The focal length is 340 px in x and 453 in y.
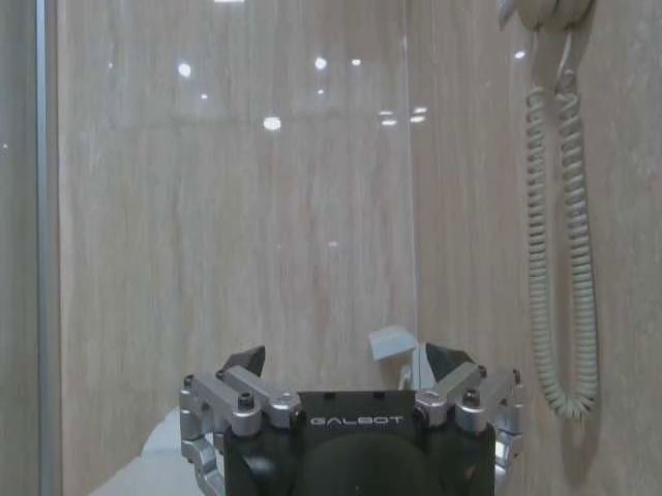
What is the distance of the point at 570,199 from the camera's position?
357 mm

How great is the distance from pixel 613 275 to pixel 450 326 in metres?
0.426

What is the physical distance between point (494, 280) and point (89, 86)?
1165 mm

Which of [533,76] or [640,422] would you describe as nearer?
[640,422]

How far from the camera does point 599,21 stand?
0.326 m

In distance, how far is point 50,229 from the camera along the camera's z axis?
0.963m

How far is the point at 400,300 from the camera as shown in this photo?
0.990 meters

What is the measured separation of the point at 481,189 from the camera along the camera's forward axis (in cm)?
58.3

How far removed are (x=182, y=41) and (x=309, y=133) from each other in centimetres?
43.7

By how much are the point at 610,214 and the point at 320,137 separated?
78.9cm

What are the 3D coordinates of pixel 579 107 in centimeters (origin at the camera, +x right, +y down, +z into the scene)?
(26.0, -11.3, 35.1)

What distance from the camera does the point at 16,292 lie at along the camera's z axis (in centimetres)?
93.3

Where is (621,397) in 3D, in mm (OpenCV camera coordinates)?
(266, 102, 307)

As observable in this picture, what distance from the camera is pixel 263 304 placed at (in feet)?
3.229

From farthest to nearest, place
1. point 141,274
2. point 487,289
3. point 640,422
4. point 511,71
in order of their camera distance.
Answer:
point 141,274 → point 487,289 → point 511,71 → point 640,422

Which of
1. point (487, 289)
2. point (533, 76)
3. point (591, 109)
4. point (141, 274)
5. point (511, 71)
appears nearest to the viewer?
point (591, 109)

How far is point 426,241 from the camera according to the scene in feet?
2.902

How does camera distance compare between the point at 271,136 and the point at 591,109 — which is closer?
the point at 591,109

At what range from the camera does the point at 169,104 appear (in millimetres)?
1003

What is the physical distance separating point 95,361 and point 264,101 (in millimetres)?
759

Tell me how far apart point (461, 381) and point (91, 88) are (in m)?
1.225

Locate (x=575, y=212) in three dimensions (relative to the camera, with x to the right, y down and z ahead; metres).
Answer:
(0.256, -0.031, 0.352)

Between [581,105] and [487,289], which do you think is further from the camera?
[487,289]
